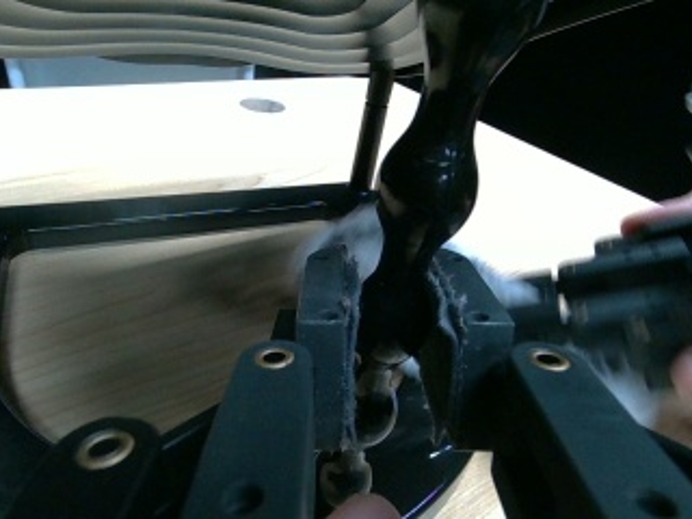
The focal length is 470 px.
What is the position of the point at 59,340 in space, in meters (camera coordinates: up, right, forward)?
(-0.036, -0.129, 0.206)

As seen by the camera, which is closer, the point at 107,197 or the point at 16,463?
the point at 16,463

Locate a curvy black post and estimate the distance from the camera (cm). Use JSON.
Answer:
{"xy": [435, 163], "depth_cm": 7.9}

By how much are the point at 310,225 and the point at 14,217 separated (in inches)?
6.79

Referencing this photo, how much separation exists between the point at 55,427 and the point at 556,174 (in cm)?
47.9

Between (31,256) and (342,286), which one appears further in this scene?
(31,256)

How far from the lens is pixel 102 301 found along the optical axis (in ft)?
0.752

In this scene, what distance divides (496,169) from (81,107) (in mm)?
399

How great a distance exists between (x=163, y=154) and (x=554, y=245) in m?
0.315

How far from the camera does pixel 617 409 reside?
0.202 feet

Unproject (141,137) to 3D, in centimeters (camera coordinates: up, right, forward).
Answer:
(10.4, -17.3, 39.1)

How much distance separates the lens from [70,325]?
214mm

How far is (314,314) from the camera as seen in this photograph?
7.9cm

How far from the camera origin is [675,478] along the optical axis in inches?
2.00

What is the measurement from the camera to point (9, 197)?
0.289 m

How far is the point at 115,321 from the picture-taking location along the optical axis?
0.725ft

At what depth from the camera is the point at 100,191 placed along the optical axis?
0.314 meters

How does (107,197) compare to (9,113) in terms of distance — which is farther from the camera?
(9,113)
